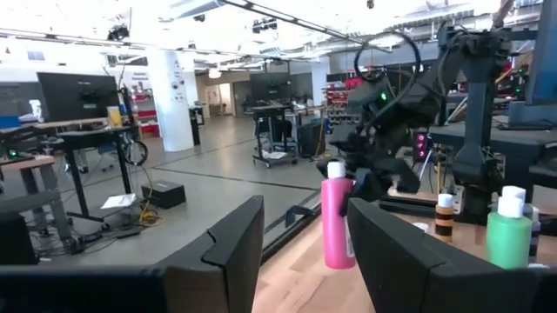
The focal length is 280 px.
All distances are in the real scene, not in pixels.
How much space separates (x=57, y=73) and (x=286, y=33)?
3.743 meters

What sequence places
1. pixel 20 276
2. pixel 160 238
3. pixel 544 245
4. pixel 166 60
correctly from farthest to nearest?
pixel 166 60, pixel 160 238, pixel 544 245, pixel 20 276

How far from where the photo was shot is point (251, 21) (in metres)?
4.974

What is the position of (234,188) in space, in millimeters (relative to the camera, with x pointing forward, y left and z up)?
(3254, 535, -336)

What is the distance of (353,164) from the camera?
432 mm

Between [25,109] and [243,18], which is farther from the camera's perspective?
[243,18]

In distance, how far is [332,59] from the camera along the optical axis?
17.081ft

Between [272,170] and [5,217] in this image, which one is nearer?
[5,217]

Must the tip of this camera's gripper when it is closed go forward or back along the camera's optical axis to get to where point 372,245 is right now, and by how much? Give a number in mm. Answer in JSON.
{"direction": "back", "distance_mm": 26}

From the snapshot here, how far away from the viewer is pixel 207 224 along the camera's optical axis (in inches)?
98.82

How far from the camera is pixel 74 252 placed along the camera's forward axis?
2.316 m

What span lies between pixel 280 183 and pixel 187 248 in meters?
3.103

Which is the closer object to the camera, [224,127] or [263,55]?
[263,55]

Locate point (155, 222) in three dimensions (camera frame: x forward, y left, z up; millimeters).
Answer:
(2723, 1219, -612)

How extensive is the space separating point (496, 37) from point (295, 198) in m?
2.285

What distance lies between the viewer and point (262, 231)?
0.099m

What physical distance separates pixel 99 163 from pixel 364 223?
5490 millimetres

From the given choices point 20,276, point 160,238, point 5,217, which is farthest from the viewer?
point 160,238

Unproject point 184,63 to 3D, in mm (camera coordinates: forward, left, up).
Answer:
(5174, 1770, 1772)

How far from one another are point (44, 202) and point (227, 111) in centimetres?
377.8

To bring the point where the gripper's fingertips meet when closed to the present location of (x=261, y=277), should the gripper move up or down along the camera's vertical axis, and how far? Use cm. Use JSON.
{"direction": "down", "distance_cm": 18.8}

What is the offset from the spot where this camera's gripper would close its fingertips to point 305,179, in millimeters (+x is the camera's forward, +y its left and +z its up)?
(3050, -268, -209)

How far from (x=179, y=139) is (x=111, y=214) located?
2615 millimetres

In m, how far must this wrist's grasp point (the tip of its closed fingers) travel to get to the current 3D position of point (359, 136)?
0.337

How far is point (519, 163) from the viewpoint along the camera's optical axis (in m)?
0.825

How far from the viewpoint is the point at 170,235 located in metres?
2.442

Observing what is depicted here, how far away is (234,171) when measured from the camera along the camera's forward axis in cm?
380.4
